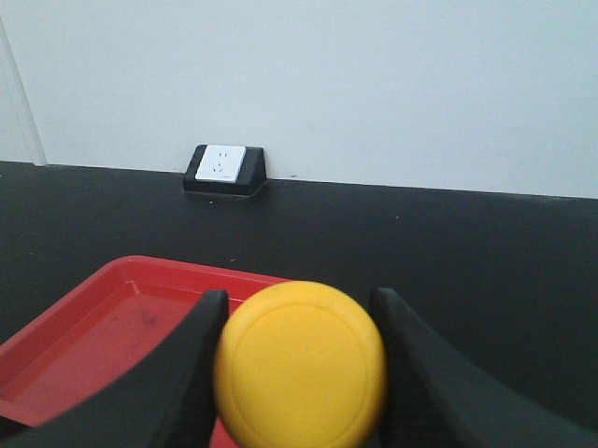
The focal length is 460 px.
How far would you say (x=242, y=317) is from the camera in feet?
0.34

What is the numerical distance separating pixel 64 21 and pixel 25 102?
23.5 centimetres

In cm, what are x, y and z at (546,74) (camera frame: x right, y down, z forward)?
(38.8, -21.3, 73.3)

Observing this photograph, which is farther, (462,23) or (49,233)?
(49,233)

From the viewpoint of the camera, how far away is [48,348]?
533 millimetres

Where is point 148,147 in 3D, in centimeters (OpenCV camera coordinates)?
(-32.8, -13.6, 102.2)

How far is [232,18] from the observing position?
2.735 ft

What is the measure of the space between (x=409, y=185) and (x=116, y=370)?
599 millimetres

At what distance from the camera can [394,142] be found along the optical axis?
2.799ft

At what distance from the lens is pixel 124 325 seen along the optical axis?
0.56 metres

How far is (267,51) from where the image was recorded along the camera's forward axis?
2.768ft

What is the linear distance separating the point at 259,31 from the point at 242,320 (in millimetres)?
806

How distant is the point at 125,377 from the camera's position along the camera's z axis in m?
0.08

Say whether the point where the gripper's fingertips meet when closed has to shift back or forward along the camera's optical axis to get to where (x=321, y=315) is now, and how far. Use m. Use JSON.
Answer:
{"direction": "back", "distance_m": 0.017}

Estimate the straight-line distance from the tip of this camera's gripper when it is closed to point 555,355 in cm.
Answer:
46.9

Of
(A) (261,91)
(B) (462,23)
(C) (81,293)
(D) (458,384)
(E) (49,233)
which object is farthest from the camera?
(A) (261,91)

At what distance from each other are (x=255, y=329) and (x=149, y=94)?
0.94 m

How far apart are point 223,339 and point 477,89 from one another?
2.526 ft

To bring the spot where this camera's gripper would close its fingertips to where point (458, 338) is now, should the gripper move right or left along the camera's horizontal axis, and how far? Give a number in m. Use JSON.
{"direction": "right", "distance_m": 0.177}

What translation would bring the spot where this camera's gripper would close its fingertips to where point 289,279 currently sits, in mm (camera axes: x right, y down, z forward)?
(-11, 59, 469)

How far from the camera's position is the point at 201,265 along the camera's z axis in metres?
0.62

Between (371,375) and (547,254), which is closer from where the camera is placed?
(371,375)

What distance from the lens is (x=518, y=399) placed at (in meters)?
0.07

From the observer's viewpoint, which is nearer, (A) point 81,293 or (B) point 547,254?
(A) point 81,293

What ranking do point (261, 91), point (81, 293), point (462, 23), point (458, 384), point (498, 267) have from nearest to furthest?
1. point (458, 384)
2. point (81, 293)
3. point (498, 267)
4. point (462, 23)
5. point (261, 91)

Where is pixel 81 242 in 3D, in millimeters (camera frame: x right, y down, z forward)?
(-354, 53, 767)

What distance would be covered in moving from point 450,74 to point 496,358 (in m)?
0.48
